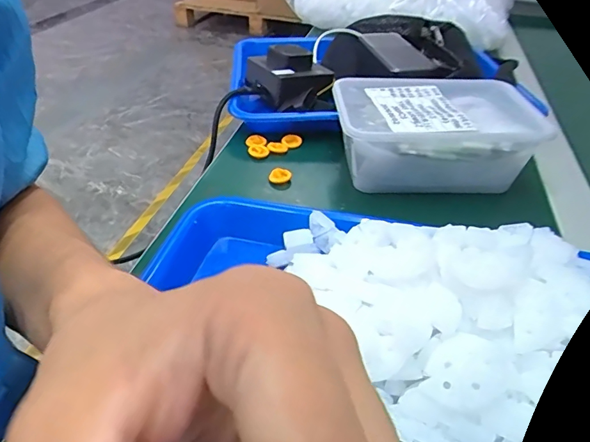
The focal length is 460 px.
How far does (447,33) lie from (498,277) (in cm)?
53.0

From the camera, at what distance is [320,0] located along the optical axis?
73.0cm

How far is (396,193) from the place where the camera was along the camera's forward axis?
0.400 metres

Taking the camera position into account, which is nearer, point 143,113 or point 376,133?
point 376,133

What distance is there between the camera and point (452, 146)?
365mm

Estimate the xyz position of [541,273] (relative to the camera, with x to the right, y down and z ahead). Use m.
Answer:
(0.119, 0.025, 0.223)

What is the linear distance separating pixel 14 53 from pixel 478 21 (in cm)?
64.4

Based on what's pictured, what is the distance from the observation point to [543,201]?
40.1 cm

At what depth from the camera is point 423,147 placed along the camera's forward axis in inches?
14.25

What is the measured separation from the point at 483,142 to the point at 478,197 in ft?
0.190

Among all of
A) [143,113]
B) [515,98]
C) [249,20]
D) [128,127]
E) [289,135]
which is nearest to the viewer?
[515,98]

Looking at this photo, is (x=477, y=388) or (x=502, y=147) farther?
(x=502, y=147)

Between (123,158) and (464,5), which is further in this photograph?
(123,158)

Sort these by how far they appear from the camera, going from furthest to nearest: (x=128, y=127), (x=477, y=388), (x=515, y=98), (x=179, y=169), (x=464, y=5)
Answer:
(x=128, y=127)
(x=179, y=169)
(x=464, y=5)
(x=515, y=98)
(x=477, y=388)

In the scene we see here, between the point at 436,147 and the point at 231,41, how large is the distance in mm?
2491

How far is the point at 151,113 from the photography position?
2.064 meters

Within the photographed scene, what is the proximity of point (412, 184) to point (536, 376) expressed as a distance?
213 mm

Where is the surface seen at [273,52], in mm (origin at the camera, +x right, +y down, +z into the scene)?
(-23, -184, 502)

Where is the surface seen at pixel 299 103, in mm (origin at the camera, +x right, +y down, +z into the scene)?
(5, -113, 444)

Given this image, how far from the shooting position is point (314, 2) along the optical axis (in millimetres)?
735

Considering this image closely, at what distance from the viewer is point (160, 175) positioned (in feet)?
5.295

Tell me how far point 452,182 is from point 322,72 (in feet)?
0.687

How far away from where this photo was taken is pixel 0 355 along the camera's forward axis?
0.670 feet
